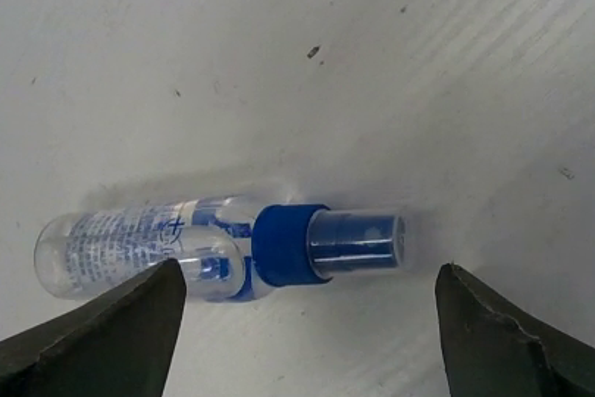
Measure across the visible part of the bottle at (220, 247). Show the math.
Actual size ~ 3.0 cm
Opposite edges: (220, 197), (220, 300)
Size in pixels = 300 - 197 = 103 px
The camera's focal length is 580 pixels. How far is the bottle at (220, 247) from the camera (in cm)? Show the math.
Distance = focal length * actual size / size in pixels = 580 * 3.0 / 103 = 16.9 cm
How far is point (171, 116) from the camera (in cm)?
18.8
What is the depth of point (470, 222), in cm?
15.2
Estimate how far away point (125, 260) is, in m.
0.18
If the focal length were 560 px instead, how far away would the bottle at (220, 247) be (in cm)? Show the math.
Distance = focal length * actual size / size in pixels = 560 * 3.0 / 103 = 16.3 cm
